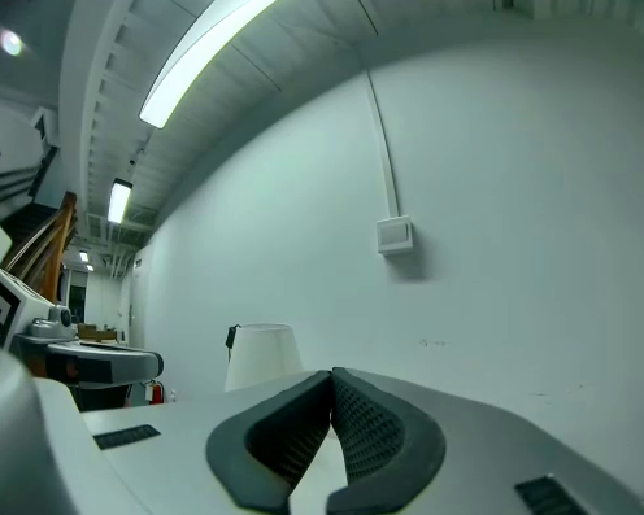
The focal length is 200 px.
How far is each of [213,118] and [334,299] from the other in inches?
68.61

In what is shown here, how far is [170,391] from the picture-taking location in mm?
1176

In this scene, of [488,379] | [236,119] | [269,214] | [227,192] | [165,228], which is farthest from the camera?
[165,228]

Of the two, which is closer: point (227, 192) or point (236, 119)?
point (227, 192)

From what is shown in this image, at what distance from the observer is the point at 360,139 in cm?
65.8

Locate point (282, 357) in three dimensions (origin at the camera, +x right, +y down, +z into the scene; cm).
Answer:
(-9.3, 22.7, 41.2)

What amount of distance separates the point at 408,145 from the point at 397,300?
1.570ft

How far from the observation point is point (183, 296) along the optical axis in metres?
1.18

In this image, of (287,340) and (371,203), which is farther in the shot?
(371,203)

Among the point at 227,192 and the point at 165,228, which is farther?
the point at 165,228

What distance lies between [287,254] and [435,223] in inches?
19.68

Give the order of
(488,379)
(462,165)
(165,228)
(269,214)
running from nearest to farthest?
(488,379) < (462,165) < (269,214) < (165,228)

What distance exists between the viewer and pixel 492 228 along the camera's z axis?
0.38 m

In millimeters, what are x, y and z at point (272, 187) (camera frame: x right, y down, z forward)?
(-226, -318, 859)

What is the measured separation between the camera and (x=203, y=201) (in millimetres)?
1276

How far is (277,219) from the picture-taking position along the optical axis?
2.601 ft

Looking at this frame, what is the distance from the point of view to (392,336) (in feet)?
1.48

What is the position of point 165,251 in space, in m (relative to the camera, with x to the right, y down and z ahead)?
(-1.493, -0.085, 1.617)

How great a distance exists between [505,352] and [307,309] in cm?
55.4

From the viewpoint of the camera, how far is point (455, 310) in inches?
15.19

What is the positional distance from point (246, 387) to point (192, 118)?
191.4 cm

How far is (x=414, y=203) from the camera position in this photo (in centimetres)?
49.6

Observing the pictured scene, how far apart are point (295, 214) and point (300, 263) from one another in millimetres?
200
